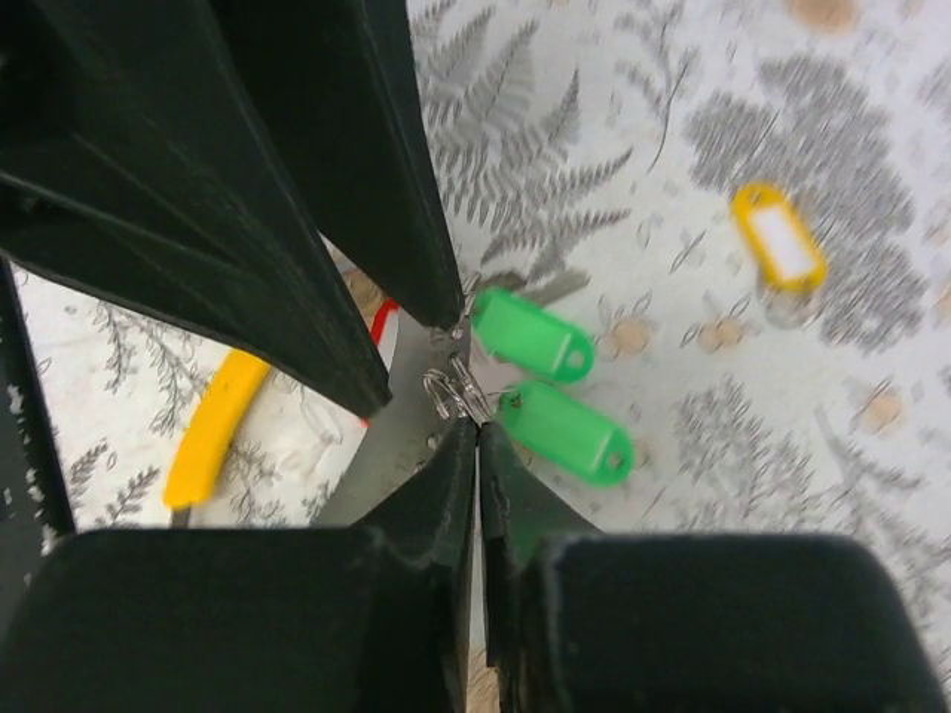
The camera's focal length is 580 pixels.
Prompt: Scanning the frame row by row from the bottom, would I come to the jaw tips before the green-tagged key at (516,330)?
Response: yes

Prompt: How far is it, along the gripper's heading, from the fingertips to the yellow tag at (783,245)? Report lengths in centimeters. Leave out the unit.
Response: 9.2

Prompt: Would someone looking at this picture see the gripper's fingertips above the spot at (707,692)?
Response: yes

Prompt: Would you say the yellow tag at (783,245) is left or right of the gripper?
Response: right

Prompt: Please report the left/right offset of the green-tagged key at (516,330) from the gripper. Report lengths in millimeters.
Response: right by 12

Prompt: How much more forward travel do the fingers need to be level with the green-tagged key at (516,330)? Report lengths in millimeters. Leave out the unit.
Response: 53

